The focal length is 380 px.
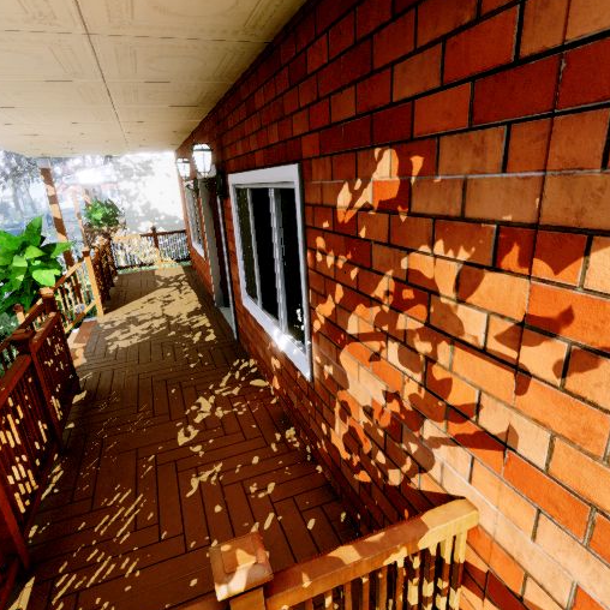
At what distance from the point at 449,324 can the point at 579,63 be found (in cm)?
74

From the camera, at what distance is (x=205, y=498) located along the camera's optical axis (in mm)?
2578

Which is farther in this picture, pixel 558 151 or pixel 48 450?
pixel 48 450

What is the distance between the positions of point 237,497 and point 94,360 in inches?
126

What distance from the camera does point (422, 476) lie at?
158 centimetres

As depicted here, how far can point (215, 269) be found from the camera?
6438mm

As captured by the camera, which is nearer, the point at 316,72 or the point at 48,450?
the point at 316,72

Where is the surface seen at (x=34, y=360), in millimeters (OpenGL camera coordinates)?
(-2034, -421, -2806)

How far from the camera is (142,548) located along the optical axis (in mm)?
2239

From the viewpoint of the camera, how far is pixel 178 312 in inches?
254

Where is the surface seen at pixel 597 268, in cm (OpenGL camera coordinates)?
(62, 8, -84)

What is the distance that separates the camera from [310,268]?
2.35 m

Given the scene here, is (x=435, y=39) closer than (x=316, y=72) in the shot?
Yes

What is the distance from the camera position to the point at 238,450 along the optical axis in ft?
9.96

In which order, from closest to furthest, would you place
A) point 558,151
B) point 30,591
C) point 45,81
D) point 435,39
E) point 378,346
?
point 558,151 < point 435,39 < point 378,346 < point 30,591 < point 45,81

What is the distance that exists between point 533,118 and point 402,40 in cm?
60

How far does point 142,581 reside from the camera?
2043mm

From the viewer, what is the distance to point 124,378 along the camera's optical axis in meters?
4.29

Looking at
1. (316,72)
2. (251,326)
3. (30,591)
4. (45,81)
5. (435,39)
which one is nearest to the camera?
(435,39)

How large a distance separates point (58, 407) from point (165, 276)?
20.3ft

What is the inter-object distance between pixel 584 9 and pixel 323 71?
122 cm

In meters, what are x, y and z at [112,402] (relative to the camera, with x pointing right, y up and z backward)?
(-1.96, -1.00, -3.81)

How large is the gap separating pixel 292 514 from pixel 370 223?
74.6 inches
